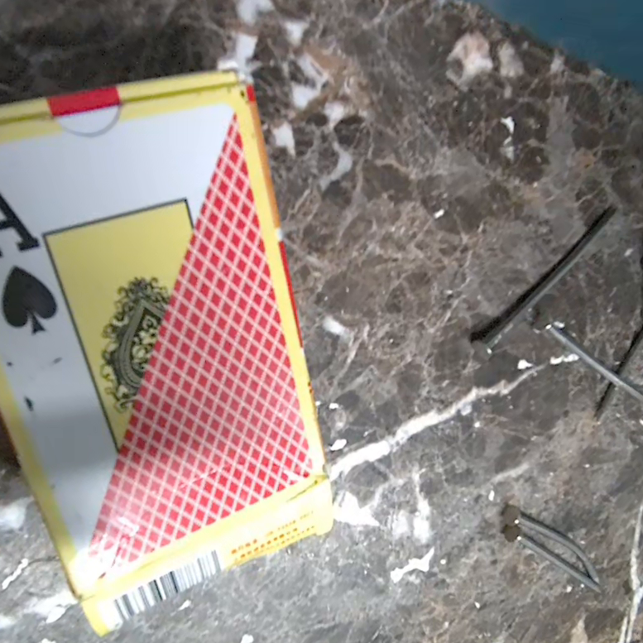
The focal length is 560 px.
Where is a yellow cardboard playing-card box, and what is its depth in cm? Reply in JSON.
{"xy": [92, 205], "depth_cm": 10.7}
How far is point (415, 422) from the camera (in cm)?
18.0
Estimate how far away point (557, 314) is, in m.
0.199
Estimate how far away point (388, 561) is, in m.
0.187
